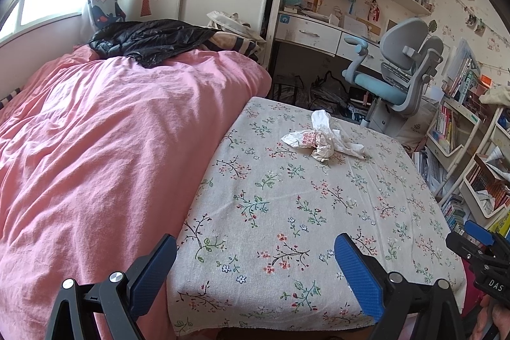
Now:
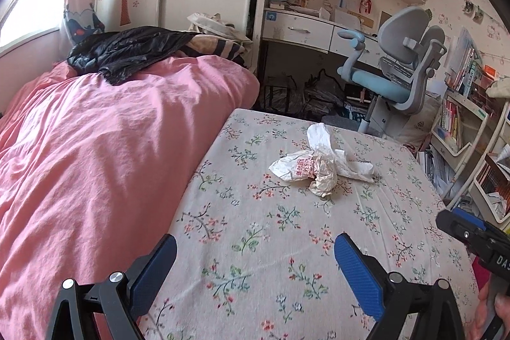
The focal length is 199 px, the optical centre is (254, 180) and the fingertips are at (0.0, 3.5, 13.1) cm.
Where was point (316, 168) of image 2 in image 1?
[317, 139]
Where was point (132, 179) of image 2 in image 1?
[181, 131]
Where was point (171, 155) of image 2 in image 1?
[206, 123]
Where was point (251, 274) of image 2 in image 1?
[269, 201]
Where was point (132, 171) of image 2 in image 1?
[181, 126]
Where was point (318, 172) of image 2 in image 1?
[319, 142]
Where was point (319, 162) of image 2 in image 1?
[320, 136]
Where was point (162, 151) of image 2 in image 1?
[201, 118]
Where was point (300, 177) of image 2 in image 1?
[305, 145]
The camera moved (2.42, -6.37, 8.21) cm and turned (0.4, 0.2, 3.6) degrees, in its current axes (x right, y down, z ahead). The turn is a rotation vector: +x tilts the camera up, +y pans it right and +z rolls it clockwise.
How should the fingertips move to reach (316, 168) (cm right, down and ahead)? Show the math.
Match in image 1: (317, 139)
Lens distortion: too large to triangulate
Depth by eye ≈ 27.4 cm
Right of the camera ≈ 8.8 cm
Down from the camera ≈ -1.8 cm
Offset = (right, down, depth) − fingertips = (8.8, -1.8, 27.4) − (0.0, 3.5, 13.1) = (8.8, -5.3, 14.3) cm
Between the fingers? no
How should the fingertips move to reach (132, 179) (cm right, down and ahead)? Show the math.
Match in image 1: (181, 131)
Lens distortion: too large to triangulate
Depth by eye ≈ 19.7 cm
Right of the camera ≈ -14.0 cm
Down from the camera ≈ -0.2 cm
Offset = (right, down, depth) − fingertips = (-14.0, -0.2, 19.7) − (0.0, 3.5, 13.1) = (-14.0, -3.7, 6.6) cm
Between the fingers? no
